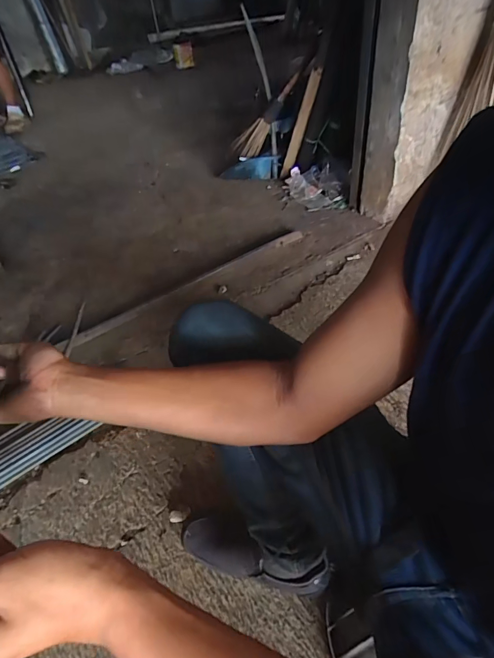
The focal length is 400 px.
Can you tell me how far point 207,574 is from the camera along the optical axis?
70.2 cm

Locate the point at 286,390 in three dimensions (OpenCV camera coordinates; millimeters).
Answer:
(41, 63, 410)

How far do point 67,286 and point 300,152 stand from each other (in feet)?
3.49

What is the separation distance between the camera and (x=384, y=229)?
137.8 cm

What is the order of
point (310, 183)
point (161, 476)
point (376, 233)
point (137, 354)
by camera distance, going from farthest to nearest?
point (310, 183)
point (376, 233)
point (137, 354)
point (161, 476)

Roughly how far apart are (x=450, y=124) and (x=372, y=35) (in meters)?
0.39

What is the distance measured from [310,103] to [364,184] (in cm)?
38.8

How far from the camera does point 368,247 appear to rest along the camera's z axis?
1301 mm

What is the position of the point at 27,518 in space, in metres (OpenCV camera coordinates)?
(-0.438, 0.379, 0.793)

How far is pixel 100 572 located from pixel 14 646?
2.06 inches

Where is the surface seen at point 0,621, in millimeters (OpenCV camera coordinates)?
(-134, 159, 216)

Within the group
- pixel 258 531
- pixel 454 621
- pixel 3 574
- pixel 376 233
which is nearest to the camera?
pixel 3 574

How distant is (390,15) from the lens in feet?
3.21

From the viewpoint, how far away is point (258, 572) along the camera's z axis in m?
0.63

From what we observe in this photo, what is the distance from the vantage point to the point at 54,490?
0.82 metres

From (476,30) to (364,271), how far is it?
2.319 feet

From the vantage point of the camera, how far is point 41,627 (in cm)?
22.0

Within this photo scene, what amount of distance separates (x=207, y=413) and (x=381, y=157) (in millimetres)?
1150

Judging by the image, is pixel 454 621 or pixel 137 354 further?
pixel 137 354

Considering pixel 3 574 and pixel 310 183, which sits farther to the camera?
pixel 310 183

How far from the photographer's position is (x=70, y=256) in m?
1.57

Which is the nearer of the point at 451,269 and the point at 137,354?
the point at 451,269

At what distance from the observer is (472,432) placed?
26.3cm
